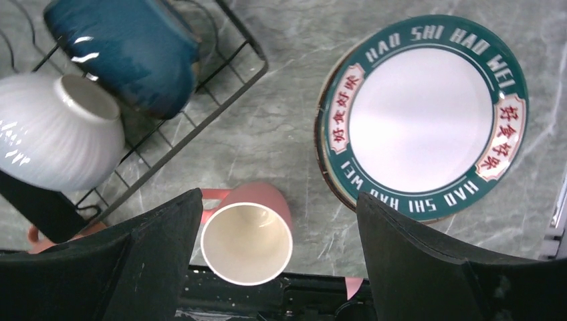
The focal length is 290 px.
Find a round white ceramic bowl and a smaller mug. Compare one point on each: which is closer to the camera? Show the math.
Round white ceramic bowl: pixel (61, 132), depth ≈ 23.4 cm
Smaller mug: pixel (247, 240), depth ≈ 31.0 cm
Comparison: 23.4 < 31.0
Closer: round white ceramic bowl
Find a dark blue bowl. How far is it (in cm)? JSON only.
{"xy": [128, 40], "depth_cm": 20.4}
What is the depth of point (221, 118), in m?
0.338
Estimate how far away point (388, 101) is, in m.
0.295
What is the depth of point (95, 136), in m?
0.254
